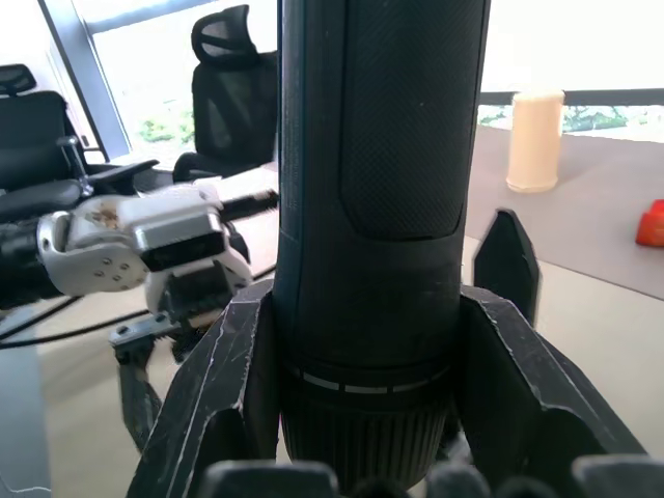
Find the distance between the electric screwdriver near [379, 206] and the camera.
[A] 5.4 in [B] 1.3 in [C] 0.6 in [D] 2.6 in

D

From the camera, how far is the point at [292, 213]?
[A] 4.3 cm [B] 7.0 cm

B

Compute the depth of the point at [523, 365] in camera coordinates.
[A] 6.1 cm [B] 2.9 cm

A

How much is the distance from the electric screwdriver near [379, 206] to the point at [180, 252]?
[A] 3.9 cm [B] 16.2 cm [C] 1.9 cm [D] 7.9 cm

B

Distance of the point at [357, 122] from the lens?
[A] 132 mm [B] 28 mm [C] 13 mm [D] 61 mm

D

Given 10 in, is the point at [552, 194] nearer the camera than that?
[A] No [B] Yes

A

